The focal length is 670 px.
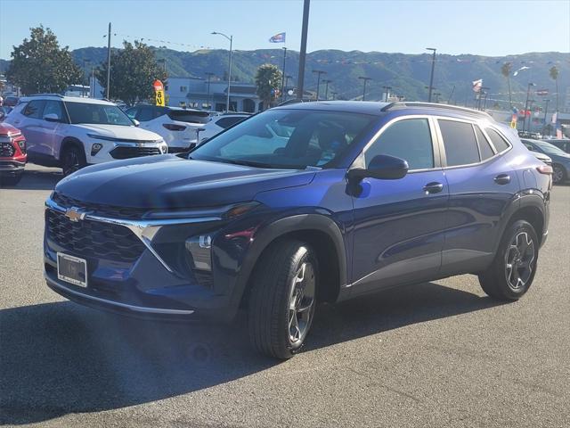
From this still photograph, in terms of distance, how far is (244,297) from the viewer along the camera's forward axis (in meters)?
4.26

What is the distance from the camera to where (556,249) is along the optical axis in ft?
31.7

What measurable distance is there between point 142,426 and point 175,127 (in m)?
15.6

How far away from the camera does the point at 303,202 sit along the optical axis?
171 inches

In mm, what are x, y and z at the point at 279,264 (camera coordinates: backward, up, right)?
(-4191, -314, -36)

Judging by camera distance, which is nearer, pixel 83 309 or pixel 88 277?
pixel 88 277

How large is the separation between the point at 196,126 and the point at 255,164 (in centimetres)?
1388

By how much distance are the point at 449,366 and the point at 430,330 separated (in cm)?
84

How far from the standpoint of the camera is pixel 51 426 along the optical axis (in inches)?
133

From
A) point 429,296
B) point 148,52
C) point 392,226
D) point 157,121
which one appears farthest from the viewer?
point 148,52

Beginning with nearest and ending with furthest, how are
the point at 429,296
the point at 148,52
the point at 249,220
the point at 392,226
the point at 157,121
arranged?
the point at 249,220, the point at 392,226, the point at 429,296, the point at 157,121, the point at 148,52

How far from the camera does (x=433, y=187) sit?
5316 mm

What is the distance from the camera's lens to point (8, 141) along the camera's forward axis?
1138 centimetres

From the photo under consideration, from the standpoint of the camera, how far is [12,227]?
8516 millimetres

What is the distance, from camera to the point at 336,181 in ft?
15.2

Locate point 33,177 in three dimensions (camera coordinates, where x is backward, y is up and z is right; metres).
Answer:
(-14.69, 0.79, -5.50)

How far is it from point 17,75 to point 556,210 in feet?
195

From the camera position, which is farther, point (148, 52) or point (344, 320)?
point (148, 52)

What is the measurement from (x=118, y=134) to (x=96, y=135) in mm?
436

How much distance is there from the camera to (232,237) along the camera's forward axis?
3994 millimetres

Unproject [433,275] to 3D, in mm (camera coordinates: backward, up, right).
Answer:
(-5504, -500, 1215)

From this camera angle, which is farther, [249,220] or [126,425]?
[249,220]

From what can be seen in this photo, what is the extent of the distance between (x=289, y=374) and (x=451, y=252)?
2028 millimetres
